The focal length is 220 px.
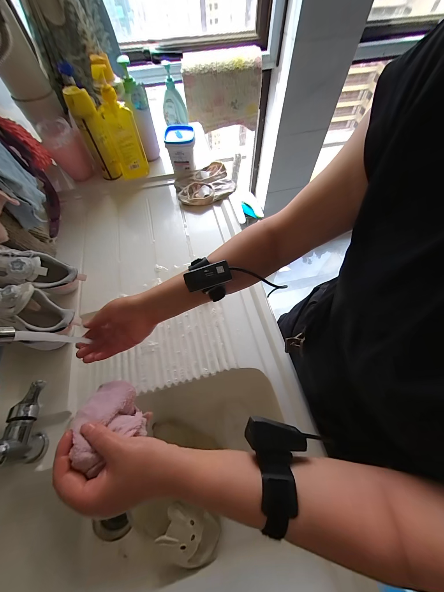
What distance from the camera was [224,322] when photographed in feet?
1.712

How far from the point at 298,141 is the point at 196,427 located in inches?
48.45

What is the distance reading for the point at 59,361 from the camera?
1.543 ft

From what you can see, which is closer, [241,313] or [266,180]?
[241,313]

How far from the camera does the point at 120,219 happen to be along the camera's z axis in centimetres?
68.3

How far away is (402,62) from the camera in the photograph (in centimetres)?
18.8

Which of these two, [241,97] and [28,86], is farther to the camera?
[241,97]

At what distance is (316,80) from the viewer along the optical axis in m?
0.849

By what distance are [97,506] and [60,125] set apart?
2.800ft

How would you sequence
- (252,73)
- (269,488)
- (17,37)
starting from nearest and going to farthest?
(269,488), (17,37), (252,73)

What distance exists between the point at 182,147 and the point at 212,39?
19.67 inches

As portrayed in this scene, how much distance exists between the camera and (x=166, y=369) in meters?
0.480

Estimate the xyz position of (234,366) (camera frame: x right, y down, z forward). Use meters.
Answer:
(0.026, 0.150, 0.472)

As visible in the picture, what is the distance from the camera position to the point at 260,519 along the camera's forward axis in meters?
0.227

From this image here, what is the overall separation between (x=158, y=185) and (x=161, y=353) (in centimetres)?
55.8

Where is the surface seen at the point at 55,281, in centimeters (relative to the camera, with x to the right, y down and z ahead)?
(-36.6, -3.1, 48.8)

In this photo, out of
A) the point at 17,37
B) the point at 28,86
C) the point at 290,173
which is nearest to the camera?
the point at 17,37

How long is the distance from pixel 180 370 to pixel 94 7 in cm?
91.9

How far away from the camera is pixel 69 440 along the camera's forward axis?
25.9 centimetres

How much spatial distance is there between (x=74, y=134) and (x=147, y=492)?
81.7cm

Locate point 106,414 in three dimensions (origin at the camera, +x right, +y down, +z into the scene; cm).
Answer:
(-15.4, 15.8, 29.5)

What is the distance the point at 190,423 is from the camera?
2.007ft

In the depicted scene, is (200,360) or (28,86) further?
(28,86)
